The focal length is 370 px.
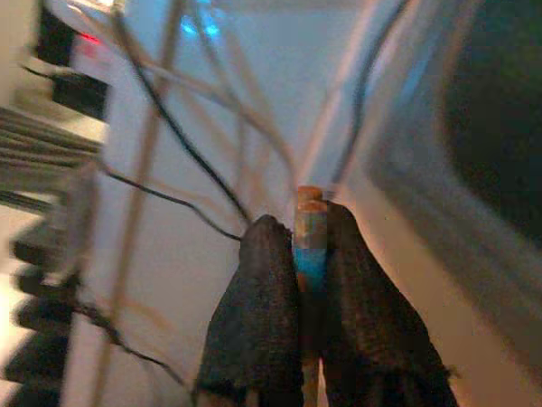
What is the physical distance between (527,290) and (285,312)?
13.2 cm

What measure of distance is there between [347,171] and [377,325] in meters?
0.33

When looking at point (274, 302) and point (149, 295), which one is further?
point (149, 295)

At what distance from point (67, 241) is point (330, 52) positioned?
306mm

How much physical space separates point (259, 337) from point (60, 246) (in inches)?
13.92

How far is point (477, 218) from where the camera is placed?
19.5 cm

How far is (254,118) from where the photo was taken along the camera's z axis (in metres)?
0.36

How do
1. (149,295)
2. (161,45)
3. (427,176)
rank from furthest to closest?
(149,295), (161,45), (427,176)

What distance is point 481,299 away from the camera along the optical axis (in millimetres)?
167

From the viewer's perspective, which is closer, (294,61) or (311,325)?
(311,325)

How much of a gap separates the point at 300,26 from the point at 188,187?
0.19m

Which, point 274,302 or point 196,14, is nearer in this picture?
point 274,302

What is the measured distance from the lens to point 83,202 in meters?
0.34

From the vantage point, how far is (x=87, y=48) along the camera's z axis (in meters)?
0.37

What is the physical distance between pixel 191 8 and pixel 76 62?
156 mm

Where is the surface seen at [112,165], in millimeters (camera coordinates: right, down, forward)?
(-156, -36, 361)

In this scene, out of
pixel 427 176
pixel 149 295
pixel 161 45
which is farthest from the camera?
pixel 149 295

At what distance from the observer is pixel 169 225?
15.48 inches

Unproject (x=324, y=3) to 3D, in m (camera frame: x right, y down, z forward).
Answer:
(0.047, -0.175, 0.321)

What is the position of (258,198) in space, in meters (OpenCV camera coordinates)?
(-0.013, -0.004, 0.386)

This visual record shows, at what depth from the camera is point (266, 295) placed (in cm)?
6.7

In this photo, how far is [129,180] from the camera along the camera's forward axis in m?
0.36

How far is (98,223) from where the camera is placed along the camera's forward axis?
0.37 m
